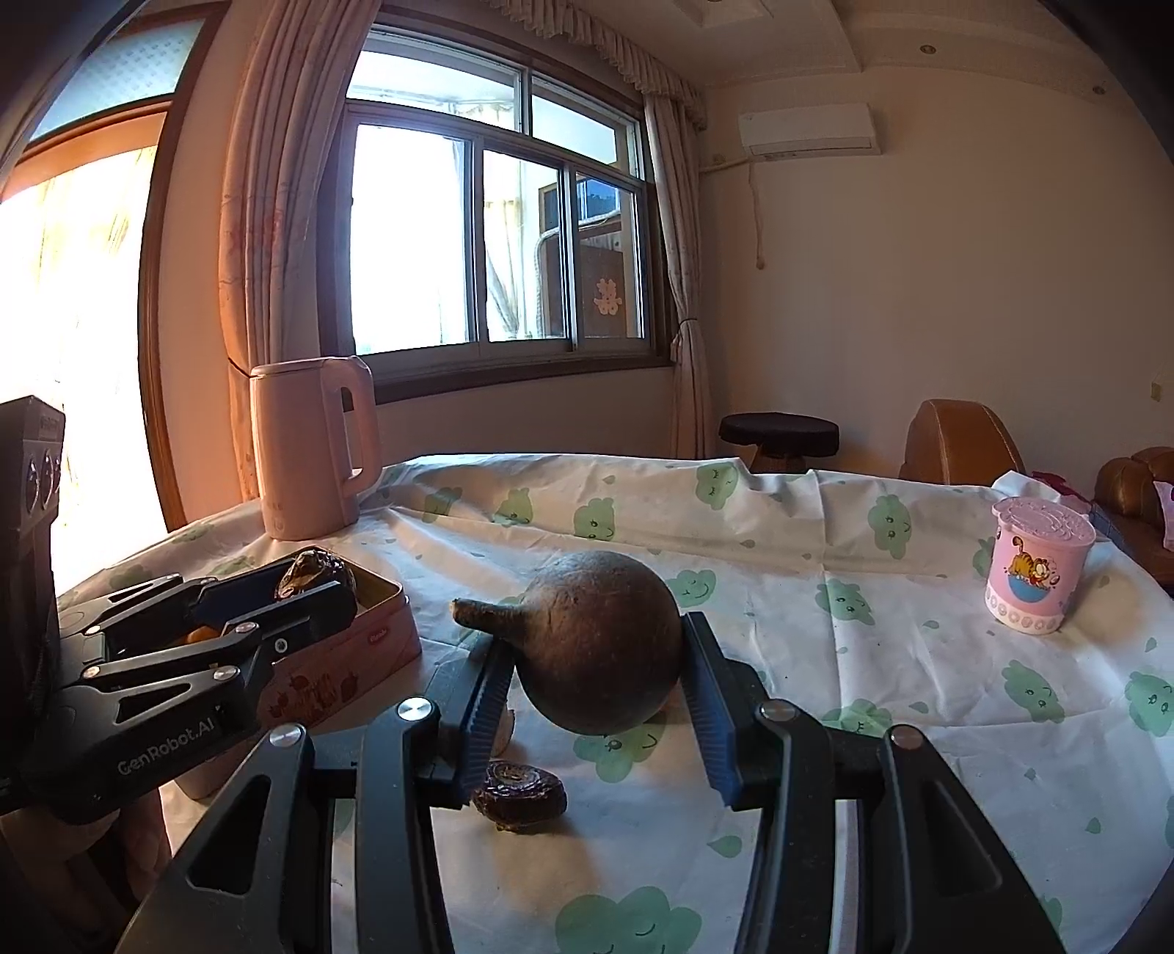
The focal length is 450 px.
Prompt: what is distance of the big round brown fruit to the camera
Roughly is fine.
Response: Approximately 97 mm.

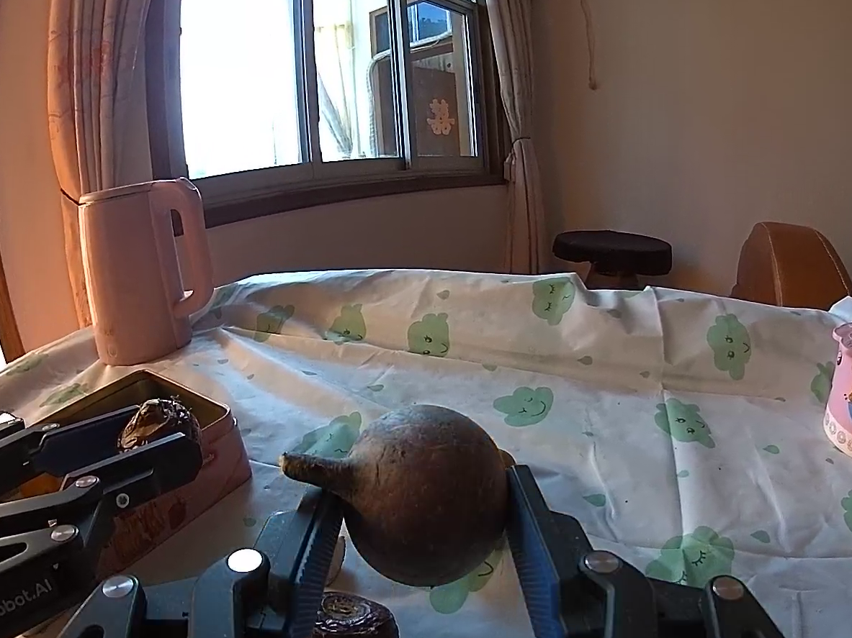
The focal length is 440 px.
Prompt: what is distance of the big round brown fruit at column 420, row 483 to the camera
Roughly is fine.
Response: Approximately 97 mm.

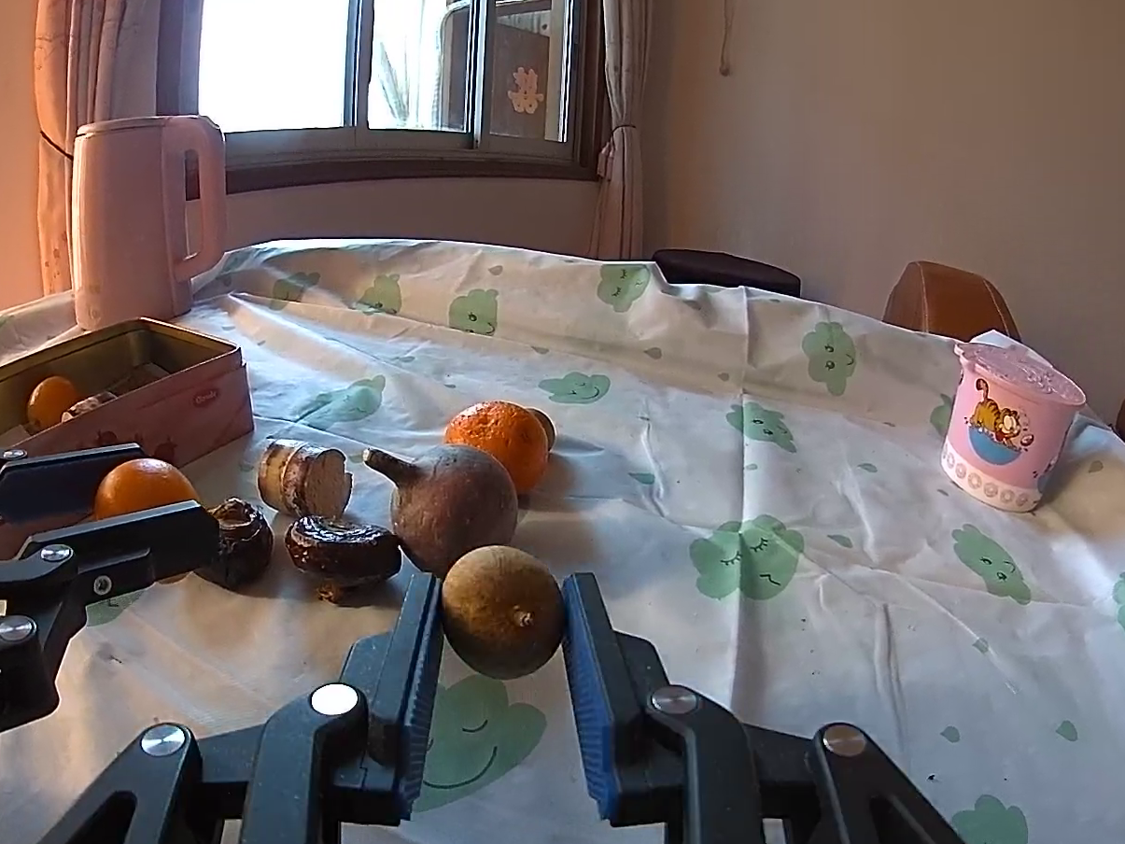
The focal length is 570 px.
Prompt: what is distance of the round brown-green fruit to the camera
Roughly is fine.
Response: Approximately 106 mm.

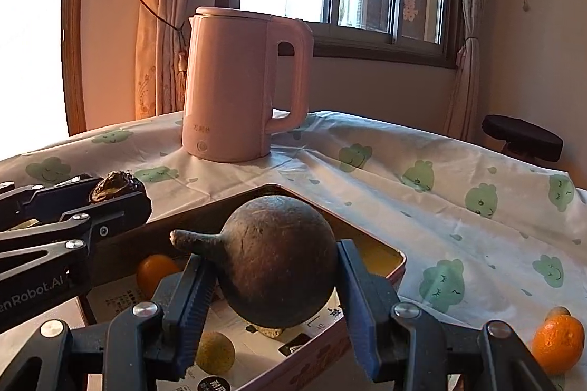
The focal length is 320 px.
Prompt: what is distance of the big round brown fruit to the camera
Roughly is fine.
Response: Approximately 97 mm.

